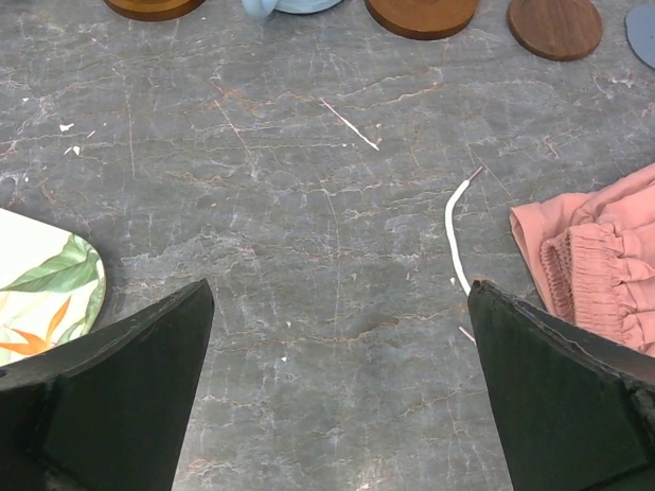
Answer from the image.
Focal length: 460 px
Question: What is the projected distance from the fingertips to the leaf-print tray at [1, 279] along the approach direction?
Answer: 97 mm

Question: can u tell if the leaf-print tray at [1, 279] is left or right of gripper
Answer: left

